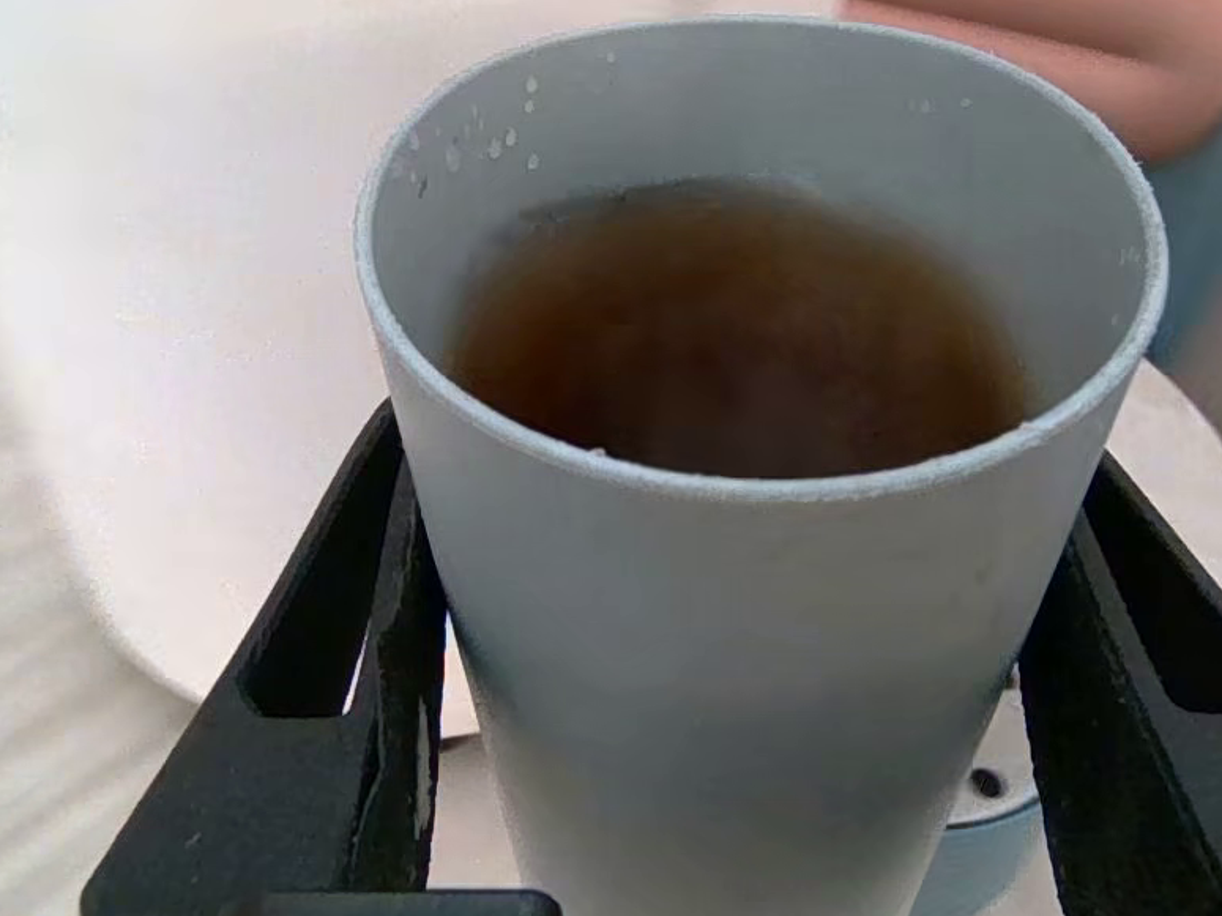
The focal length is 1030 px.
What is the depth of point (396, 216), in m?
0.087
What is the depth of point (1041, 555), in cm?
7.6
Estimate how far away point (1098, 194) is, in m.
0.087
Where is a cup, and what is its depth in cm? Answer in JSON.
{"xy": [741, 637], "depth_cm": 6.9}
